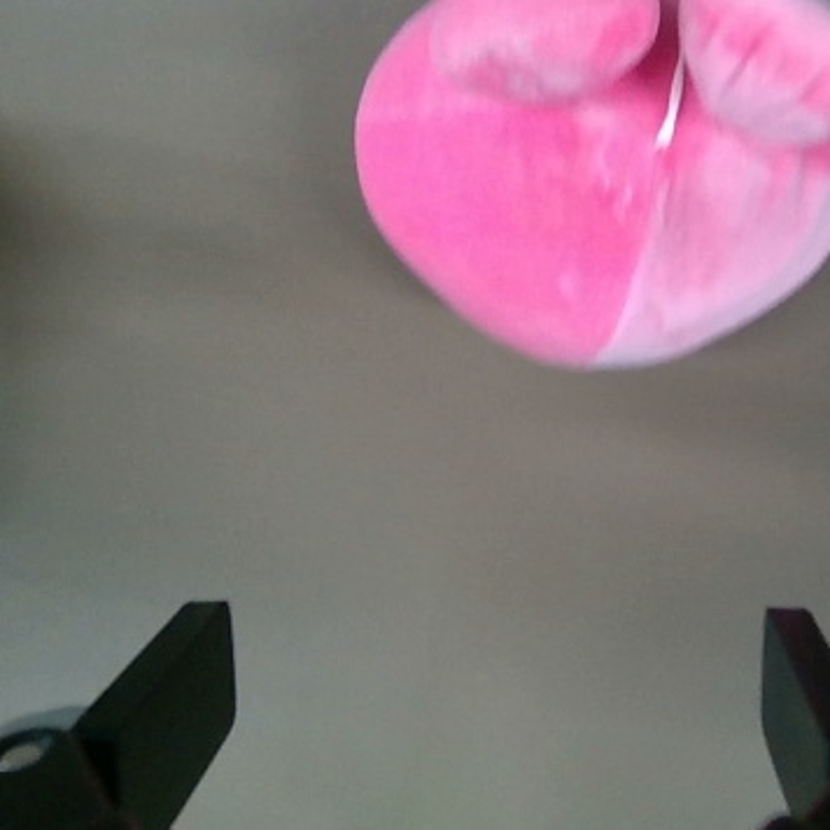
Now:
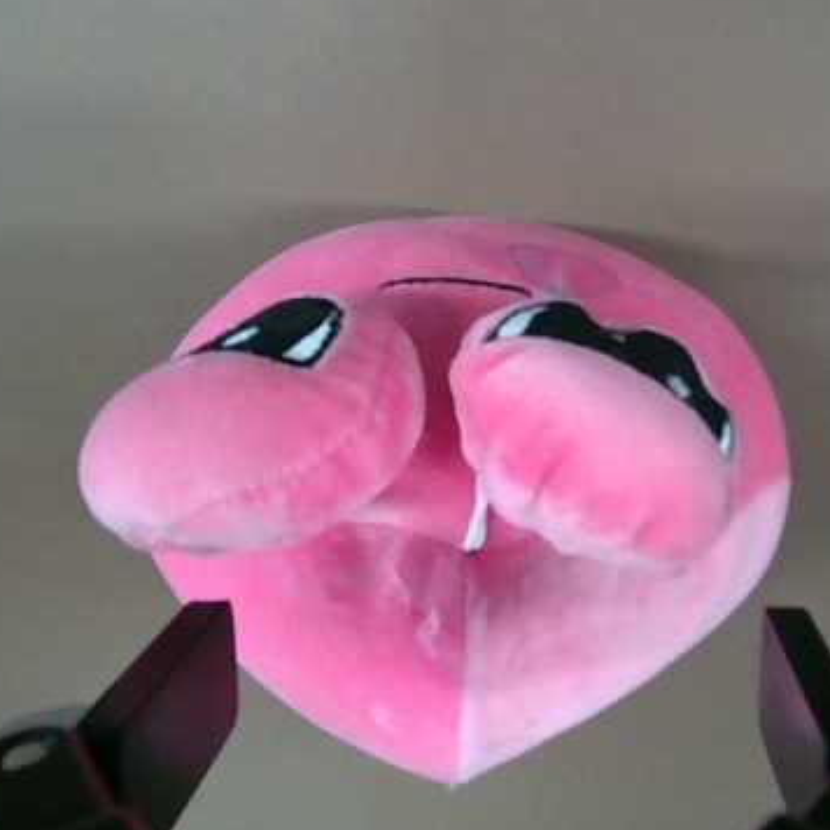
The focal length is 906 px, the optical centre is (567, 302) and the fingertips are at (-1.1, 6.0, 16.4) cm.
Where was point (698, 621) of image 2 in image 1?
[787, 256]
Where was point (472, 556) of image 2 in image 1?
[662, 148]
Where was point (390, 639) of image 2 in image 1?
[592, 211]
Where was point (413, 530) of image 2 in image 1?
[620, 128]
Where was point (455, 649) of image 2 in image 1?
[639, 219]
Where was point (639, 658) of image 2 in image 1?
[745, 276]
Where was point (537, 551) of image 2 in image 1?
[706, 154]
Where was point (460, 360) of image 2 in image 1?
out of view
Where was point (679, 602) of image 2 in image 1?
[782, 229]
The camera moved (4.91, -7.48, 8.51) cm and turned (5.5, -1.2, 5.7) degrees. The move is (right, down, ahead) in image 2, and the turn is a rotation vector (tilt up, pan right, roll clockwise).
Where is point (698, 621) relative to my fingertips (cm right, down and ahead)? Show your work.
Same point in image 1: (787, 256)
Lens distortion: small
With the camera's turn undone = (787, 256) rotated by (-5.5, 1.2, -5.7) degrees = (805, 320)
Disparity in y = 320 − 621 = -301 px
Pixels from centre = 320 − 302 = 18 px
Depth = (focal length × move down − pixels from centre × move ahead) / disparity = (906 × (-7.48) − 18 × 8.51) / (-301) = (-6776.88 − 153.18) / (-301) = -6930.06 / (-301) = 23.0 cm
Right of the camera = (x − centre x) × depth / focal length = (698 − 567) × 23.0 / 906 = 3.3 cm
Down from the camera = (y − centre y) × depth / focal length = (621 − 302) × 23.0 / 906 = 8.1 cm
From the fingertips = (right, down, depth) − fingertips = (3.3, 8.1, 23.0) − (-1.1, 6.0, 16.4) = (4.4, 2.1, 6.6) cm
Between the fingers? no
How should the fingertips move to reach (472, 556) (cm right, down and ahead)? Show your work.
Same point in image 1: (662, 148)
Lens distortion: small
With the camera's turn undone = (662, 148) rotated by (-5.5, 1.2, -5.7) degrees = (669, 226)
Disparity in y = 226 − 556 = -330 px
Pixels from centre = 226 − 302 = -76 px
Depth = (focal length × move down − pixels from centre × move ahead) / disparity = (906 × (-7.48) − (-76) × 8.51) / (-330) = (-6776.88 − (-646.76)) / (-330) = -6130.12 / (-330) = 18.6 cm
Right of the camera = (x − centre x) × depth / focal length = (472 − 567) × 18.6 / 906 = -2.0 cm
Down from the camera = (y − centre y) × depth / focal length = (556 − 302) × 18.6 / 906 = 5.2 cm
From the fingertips = (right, down, depth) − fingertips = (-2.0, 5.2, 18.6) − (-1.1, 6.0, 16.4) = (-0.9, -0.8, 2.2) cm
Between the fingers? no
